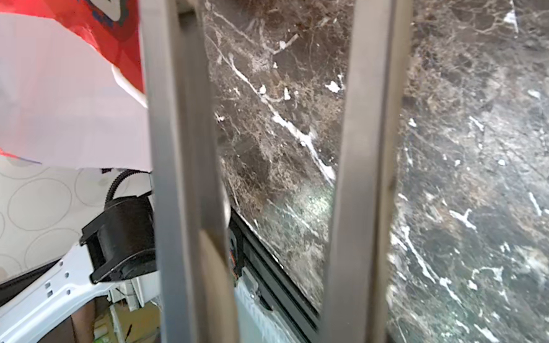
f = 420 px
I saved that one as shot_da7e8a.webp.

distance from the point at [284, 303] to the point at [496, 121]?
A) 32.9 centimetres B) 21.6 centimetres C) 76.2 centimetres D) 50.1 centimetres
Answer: A)
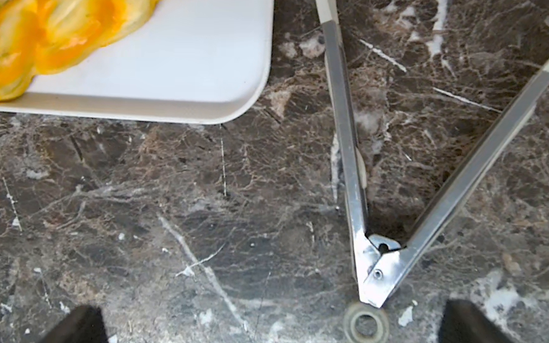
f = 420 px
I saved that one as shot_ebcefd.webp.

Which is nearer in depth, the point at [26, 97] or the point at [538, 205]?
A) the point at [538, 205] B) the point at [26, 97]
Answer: A)
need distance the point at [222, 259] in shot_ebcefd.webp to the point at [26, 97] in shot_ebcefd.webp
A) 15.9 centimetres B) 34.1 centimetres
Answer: A)
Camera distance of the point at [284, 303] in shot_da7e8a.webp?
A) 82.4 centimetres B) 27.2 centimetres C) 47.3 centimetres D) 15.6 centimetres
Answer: C)
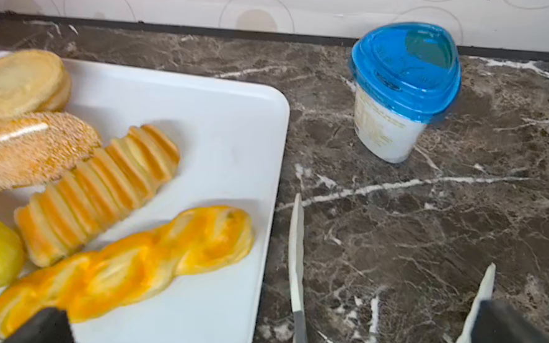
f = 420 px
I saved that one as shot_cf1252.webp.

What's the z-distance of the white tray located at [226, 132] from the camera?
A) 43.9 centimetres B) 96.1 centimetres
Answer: A)
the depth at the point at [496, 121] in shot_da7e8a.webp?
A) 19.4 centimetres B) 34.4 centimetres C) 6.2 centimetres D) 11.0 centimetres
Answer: A)
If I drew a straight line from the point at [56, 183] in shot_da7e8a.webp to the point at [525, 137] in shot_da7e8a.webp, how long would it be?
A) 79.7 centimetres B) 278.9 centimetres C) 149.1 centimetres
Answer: A)
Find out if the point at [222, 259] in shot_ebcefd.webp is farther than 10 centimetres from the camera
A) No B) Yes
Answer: B)
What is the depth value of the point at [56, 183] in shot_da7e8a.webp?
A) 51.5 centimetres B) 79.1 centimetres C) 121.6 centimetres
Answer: B)
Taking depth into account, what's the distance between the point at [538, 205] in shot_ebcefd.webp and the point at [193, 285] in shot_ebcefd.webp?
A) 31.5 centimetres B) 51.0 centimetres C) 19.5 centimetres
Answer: C)
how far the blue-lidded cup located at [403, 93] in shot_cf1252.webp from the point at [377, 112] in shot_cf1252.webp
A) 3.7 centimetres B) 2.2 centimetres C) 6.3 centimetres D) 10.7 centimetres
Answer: A)
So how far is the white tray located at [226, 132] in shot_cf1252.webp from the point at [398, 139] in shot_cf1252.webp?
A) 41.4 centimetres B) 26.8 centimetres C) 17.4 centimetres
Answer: C)
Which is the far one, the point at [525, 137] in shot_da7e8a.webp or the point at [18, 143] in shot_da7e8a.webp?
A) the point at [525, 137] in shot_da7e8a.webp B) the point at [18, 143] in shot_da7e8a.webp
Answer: B)
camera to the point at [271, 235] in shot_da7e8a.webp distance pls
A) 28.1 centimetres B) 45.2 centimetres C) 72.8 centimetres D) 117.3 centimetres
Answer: B)
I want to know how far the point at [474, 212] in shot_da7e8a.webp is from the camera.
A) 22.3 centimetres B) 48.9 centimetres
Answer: A)
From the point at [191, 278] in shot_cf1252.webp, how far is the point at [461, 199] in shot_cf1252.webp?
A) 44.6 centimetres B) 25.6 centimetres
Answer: B)
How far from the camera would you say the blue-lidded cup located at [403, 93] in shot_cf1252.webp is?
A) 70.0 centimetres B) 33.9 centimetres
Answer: B)
